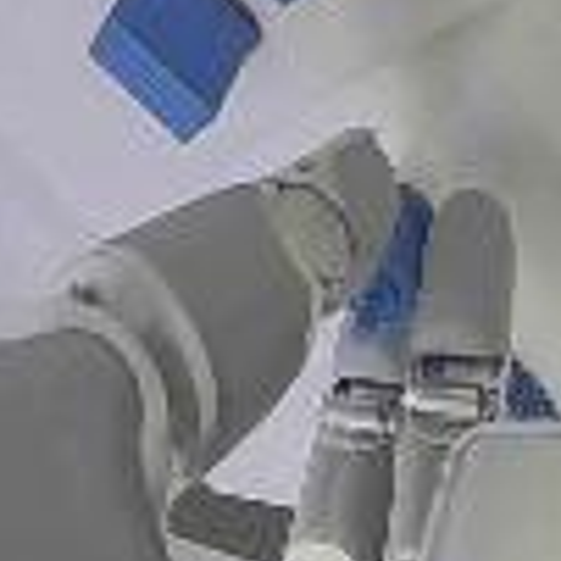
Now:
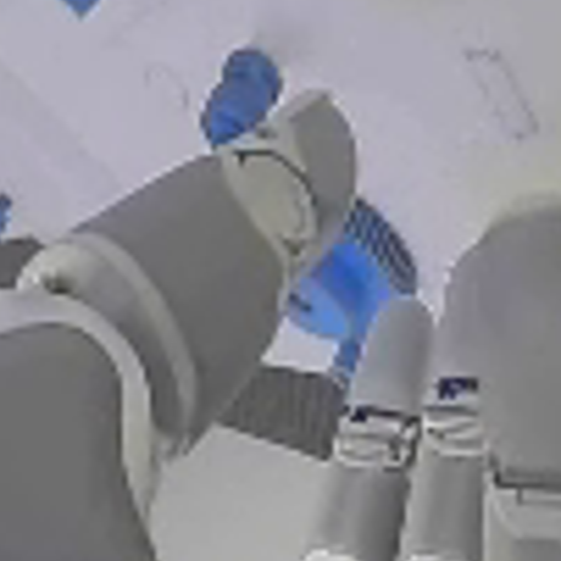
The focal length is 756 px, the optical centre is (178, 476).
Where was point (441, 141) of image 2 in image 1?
out of view
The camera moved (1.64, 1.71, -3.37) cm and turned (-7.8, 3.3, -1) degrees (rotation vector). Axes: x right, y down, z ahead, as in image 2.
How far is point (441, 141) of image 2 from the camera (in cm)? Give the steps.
Same point in image 1: out of view, so can't triangulate
Depth ≈ 15.5 cm
